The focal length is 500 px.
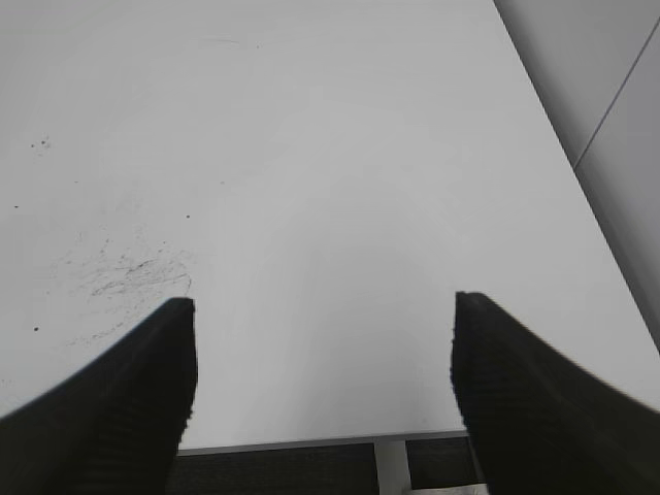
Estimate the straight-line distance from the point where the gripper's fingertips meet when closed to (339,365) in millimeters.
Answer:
245

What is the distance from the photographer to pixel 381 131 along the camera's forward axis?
490 mm

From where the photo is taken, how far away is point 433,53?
1.840 ft

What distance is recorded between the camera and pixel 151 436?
92 mm

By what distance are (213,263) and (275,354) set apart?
0.09m

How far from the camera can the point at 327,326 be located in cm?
37.3

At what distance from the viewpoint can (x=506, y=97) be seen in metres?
0.52

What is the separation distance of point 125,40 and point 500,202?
440 mm

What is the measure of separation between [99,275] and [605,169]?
1.444 feet

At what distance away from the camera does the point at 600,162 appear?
0.47 meters

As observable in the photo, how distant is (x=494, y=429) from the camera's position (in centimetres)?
9.7

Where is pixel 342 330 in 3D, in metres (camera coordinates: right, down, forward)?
(0.007, 0.075, 0.370)

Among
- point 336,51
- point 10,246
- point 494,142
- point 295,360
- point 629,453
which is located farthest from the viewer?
point 336,51

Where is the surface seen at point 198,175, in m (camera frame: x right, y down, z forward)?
(-0.121, -0.047, 0.456)

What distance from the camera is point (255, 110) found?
505 mm

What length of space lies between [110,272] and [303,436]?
196mm

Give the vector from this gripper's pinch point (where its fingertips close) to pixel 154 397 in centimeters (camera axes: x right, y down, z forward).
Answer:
(-3.2, 0.6, -2.7)

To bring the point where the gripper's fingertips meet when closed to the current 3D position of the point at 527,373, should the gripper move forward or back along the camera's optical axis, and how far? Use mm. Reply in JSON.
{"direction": "back", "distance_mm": 37}

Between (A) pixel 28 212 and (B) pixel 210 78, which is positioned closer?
(A) pixel 28 212

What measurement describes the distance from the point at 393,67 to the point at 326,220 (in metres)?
0.22

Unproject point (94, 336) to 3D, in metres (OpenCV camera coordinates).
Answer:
(-0.171, 0.078, 0.367)

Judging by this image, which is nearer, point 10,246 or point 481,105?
point 10,246

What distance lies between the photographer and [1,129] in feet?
1.60

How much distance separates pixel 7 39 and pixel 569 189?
0.61m

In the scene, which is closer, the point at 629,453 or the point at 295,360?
the point at 629,453

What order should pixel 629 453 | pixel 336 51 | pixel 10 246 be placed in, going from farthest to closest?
pixel 336 51 > pixel 10 246 > pixel 629 453

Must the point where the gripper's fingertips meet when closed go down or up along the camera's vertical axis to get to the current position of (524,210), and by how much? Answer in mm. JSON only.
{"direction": "up", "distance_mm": 40}
